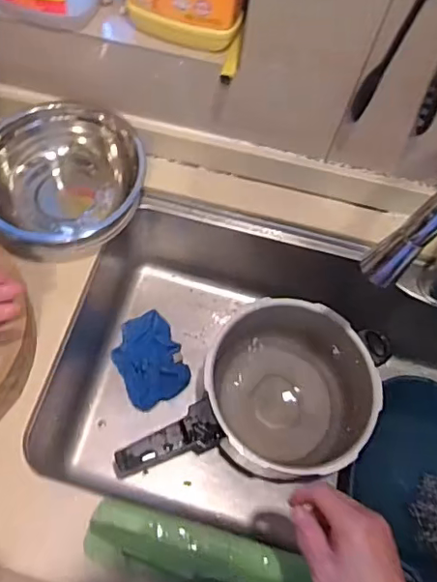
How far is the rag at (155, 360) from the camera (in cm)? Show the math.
Edge pixels: (131, 318), (168, 401)
True span ≈ 14.6 cm
Span in the image = √((168 − 131)² + (401 − 318)²) = 91 px
Focal length ≈ 540 px
Distance = focal length × true span ÷ span in the image = 540 × 14.6 ÷ 91 = 86.6 cm
